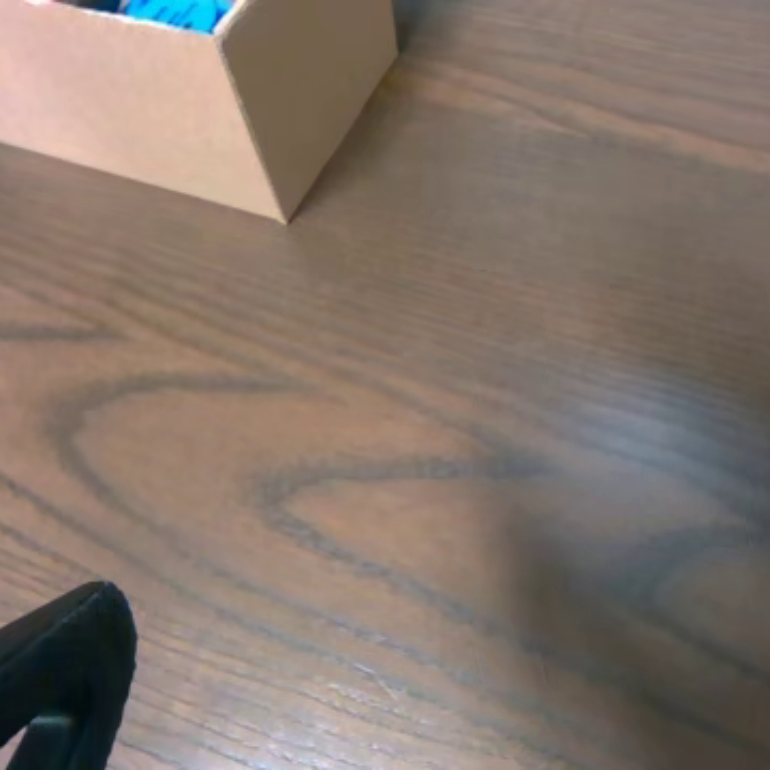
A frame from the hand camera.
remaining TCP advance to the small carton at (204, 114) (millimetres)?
Approximately 231 millimetres.

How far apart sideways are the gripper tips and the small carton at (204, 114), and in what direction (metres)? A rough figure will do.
Close to 0.11 metres left.

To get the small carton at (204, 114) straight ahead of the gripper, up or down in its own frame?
Move up.

